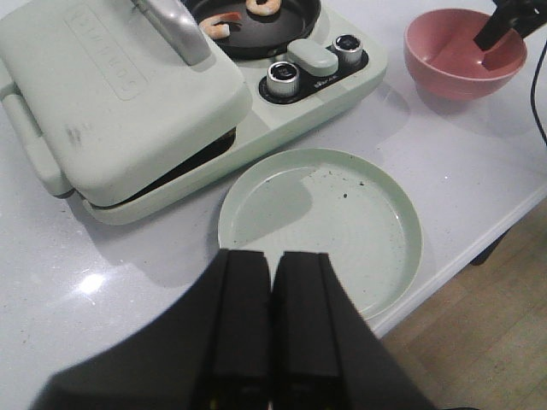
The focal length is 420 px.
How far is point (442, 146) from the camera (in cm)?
46.5
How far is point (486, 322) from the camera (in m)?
1.111
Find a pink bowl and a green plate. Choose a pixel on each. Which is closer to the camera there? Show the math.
Pink bowl: pixel (445, 61), depth ≈ 52.7 cm
Green plate: pixel (314, 200), depth ≈ 41.7 cm
Comparison: 41.7 < 52.7
Closer: green plate
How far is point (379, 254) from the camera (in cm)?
38.2
